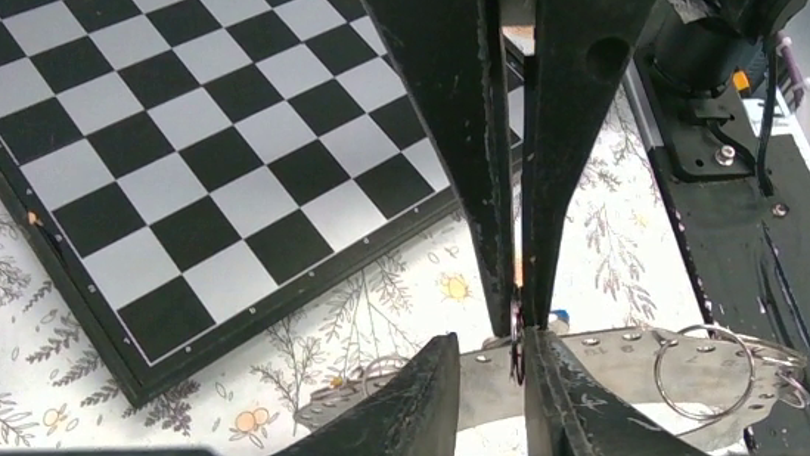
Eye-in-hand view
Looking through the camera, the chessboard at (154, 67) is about 388 mm away.
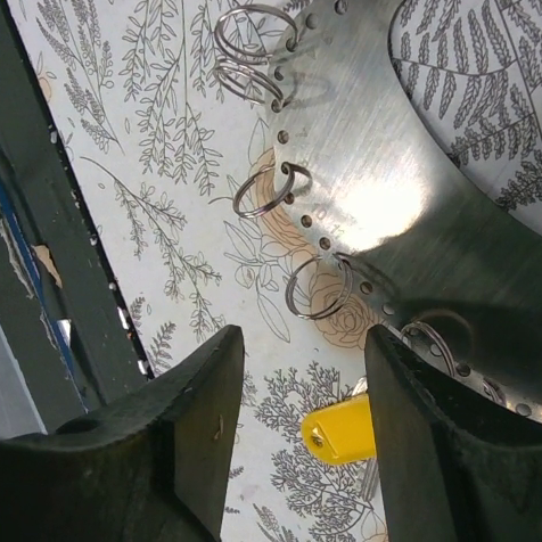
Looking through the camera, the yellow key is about 178 mm away.
